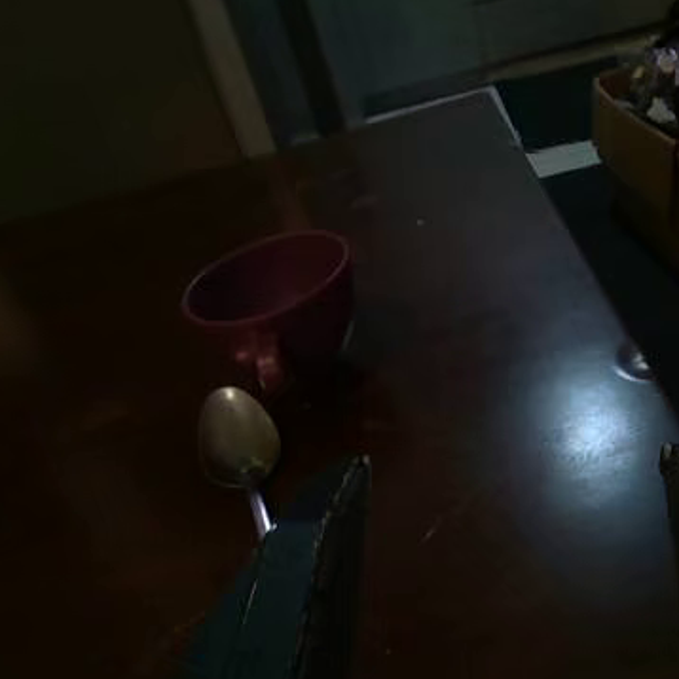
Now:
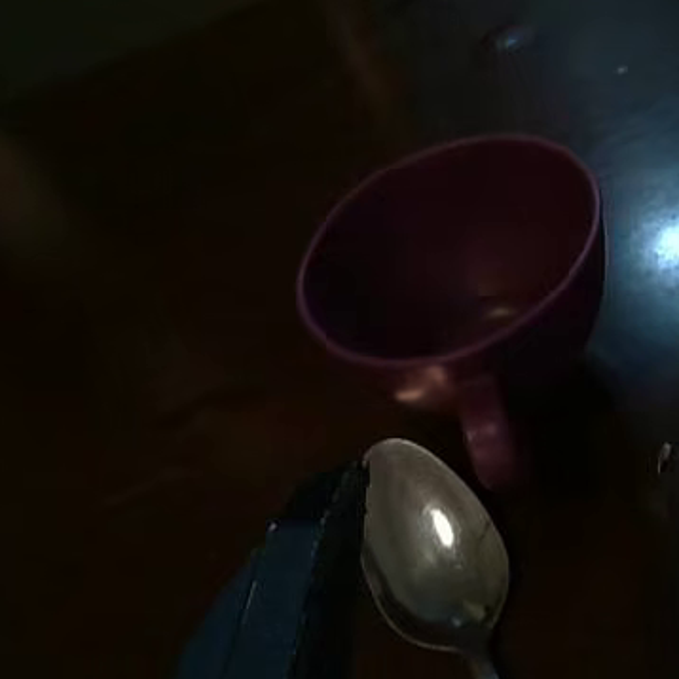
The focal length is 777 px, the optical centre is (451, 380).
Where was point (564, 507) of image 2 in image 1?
[319, 427]
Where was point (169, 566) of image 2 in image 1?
[81, 467]
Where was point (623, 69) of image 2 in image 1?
[421, 221]
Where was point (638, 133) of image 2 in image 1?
[418, 255]
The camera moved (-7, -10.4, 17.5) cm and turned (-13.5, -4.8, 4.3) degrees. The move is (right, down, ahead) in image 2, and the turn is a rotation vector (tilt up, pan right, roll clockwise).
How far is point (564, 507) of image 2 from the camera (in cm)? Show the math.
Match in image 1: (319, 427)
Lens distortion: small
With the camera's turn undone = (319, 427) rotated by (13.5, 4.8, -4.3) degrees = (381, 250)
Parallax in y = 250 - 507 = -257 px
Pixels from centre = 250 - 380 = -130 px
Depth = (focal length * move down - pixels from centre * move ahead) / parallax = (777 * (-10.4) - (-130) * 17.5) / (-257) = (-8080.8 - (-2275)) / (-257) = -5805.8 / (-257) = 22.6 cm
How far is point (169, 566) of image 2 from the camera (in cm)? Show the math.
Match in image 1: (81, 467)
Lens distortion: small
With the camera's turn undone = (81, 467) rotated by (13.5, 4.8, -4.3) degrees = (159, 308)
Parallax in y = 308 - 566 = -258 px
Pixels from centre = 308 - 380 = -72 px
Depth = (focal length * move down - pixels from centre * move ahead) / parallax = (777 * (-10.4) - (-72) * 17.5) / (-258) = (-8080.8 - (-1260)) / (-258) = -6820.8 / (-258) = 26.4 cm
